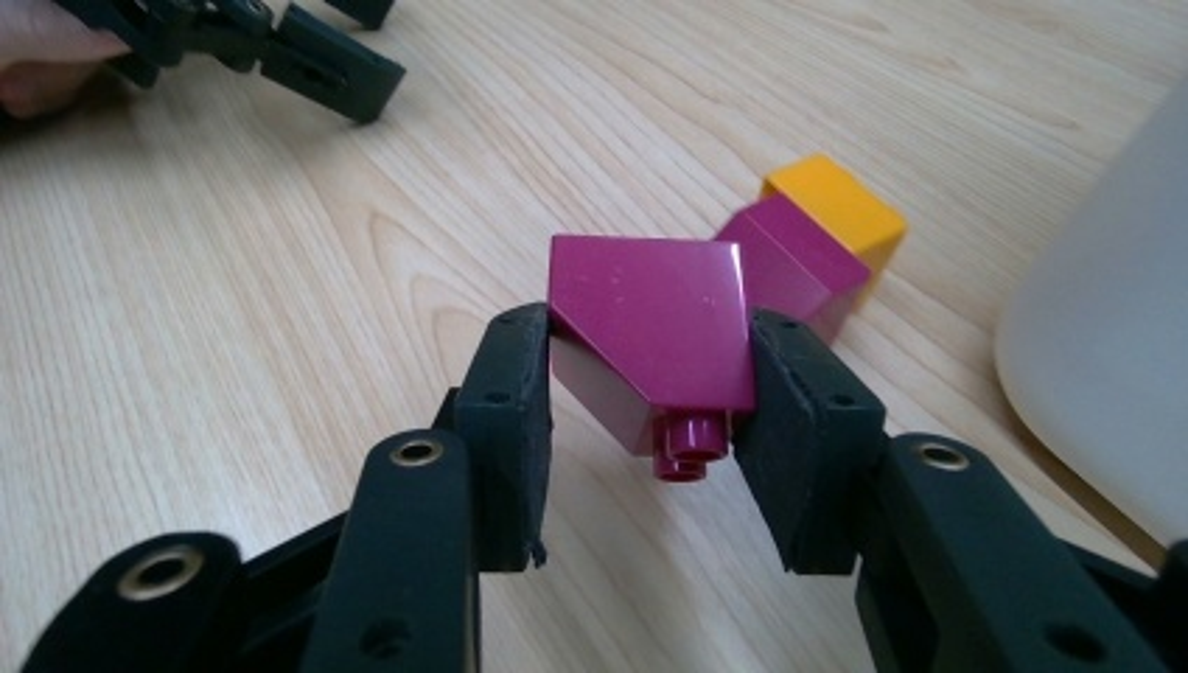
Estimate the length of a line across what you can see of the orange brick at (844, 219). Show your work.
Physical size ≈ 3.4 cm
Endpoints: (796, 163), (884, 265)
Size in pixels = √((884 - 796)² + (265 - 163)²) = 135 px
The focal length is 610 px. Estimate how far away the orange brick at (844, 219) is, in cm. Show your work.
Distance from the camera = focal length · physical size / size in pixels = 610 · 3.4 / 135 = 15.4 cm
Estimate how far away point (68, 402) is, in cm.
15.1
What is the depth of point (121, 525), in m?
0.133
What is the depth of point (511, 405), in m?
0.072
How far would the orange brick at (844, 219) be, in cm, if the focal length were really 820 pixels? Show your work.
Distance from the camera = focal length · physical size / size in pixels = 820 · 3.4 / 135 = 20.7 cm
